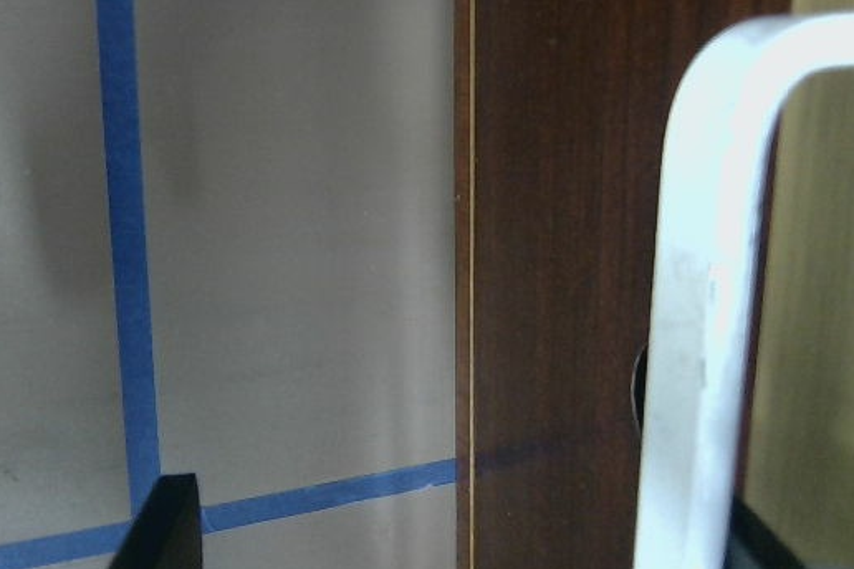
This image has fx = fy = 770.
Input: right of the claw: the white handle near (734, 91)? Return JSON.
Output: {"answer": true}
